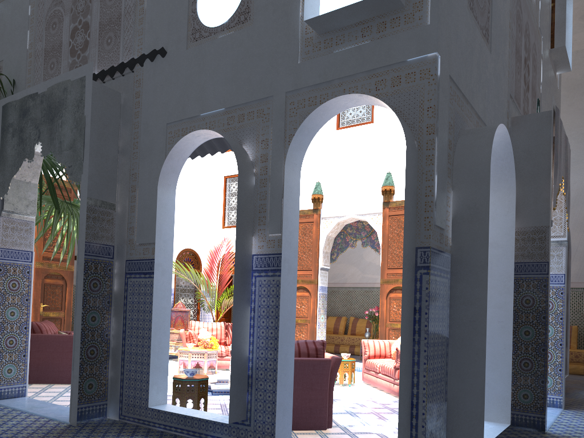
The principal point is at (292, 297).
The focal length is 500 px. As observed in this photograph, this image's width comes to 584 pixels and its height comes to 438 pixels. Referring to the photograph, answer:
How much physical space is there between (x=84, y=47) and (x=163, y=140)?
4.25ft

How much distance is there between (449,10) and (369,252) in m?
7.67

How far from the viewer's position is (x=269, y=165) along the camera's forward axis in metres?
2.80

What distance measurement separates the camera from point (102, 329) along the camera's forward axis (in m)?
3.48

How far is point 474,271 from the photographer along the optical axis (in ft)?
8.02

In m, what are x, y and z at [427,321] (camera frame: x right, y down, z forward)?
(0.61, 0.11, 2.25)

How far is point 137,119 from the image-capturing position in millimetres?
3461

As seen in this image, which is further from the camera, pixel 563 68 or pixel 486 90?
pixel 563 68

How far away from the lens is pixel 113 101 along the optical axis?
11.5 feet

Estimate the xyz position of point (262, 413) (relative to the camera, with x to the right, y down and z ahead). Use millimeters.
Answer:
(-162, 638, 2750)

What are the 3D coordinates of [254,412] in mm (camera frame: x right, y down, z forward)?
(-211, 636, 2783)

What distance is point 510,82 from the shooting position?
3650 mm

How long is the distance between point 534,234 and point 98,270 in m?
3.12

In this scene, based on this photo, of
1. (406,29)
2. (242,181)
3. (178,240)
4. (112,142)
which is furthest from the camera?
(178,240)

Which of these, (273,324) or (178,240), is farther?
(178,240)

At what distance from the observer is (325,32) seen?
262cm

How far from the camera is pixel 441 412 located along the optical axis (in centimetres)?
242

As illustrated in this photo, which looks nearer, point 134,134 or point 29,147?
point 134,134

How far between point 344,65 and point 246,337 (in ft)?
4.99

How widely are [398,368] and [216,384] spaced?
213 centimetres

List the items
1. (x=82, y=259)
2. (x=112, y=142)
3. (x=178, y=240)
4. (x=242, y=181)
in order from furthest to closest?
(x=178, y=240), (x=112, y=142), (x=82, y=259), (x=242, y=181)

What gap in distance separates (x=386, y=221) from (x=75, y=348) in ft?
16.8

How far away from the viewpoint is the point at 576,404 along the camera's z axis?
4778 millimetres
